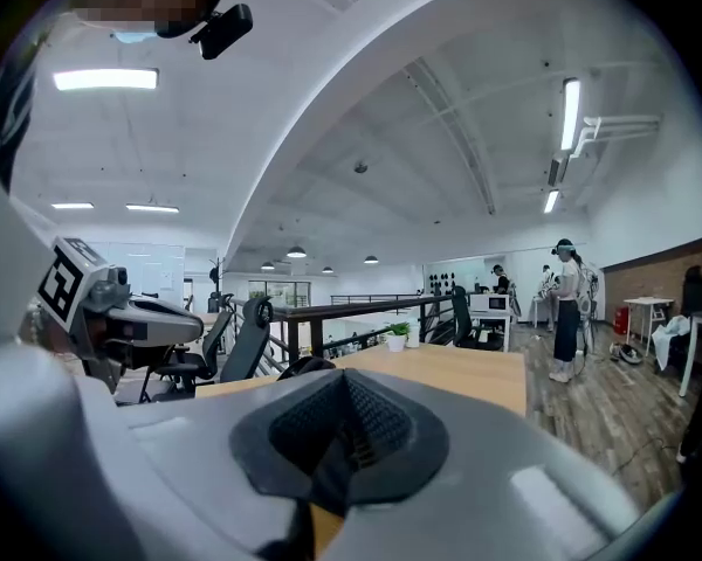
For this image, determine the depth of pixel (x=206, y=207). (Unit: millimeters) 3934 mm
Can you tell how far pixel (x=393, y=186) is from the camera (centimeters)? 390.0 cm
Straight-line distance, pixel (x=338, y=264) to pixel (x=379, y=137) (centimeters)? 445.0 cm
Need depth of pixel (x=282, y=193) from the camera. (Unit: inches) 152.4 in
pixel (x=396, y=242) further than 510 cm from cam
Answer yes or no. yes
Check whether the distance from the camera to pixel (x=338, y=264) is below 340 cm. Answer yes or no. no
